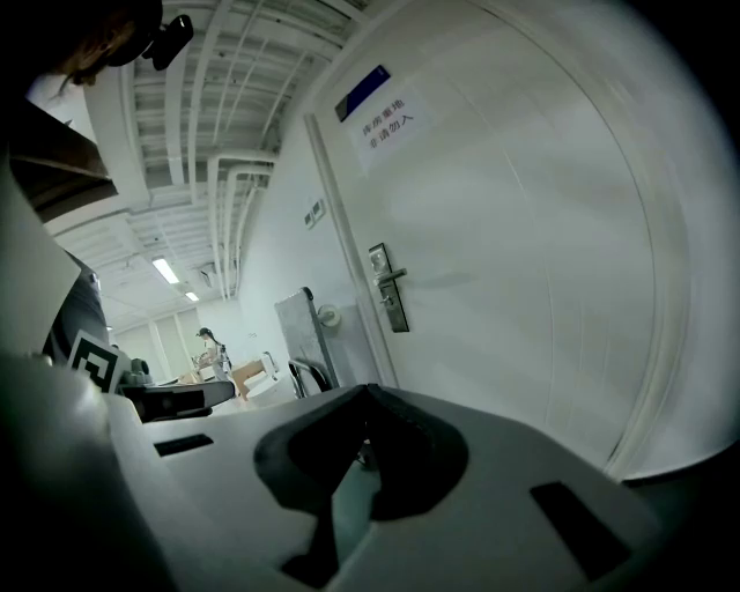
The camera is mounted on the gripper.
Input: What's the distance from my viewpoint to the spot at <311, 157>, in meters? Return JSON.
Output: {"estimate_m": 0.77}
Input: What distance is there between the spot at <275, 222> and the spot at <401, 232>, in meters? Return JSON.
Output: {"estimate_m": 1.22}
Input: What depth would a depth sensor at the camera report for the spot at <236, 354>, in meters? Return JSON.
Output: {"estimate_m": 4.42}
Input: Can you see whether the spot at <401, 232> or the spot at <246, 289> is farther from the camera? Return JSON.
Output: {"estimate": "spot at <246, 289>"}
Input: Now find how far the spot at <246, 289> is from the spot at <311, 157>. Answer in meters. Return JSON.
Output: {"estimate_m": 3.13}
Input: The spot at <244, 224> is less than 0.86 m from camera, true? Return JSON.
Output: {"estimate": false}
